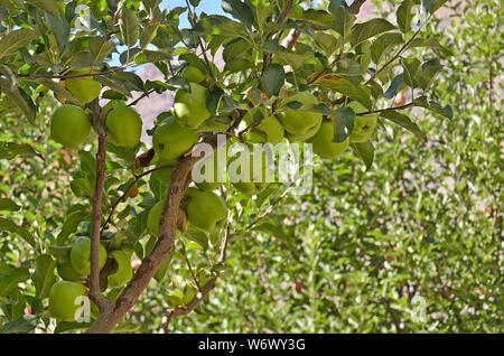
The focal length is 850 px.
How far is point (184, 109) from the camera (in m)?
1.230
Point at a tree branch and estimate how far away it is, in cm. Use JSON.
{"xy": [98, 206], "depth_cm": 128.6}
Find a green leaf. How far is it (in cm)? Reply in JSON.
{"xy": [350, 91], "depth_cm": 125.6}
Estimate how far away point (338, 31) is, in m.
1.193
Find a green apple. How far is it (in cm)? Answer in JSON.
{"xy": [301, 119], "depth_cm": 124.0}
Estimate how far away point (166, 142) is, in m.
1.278
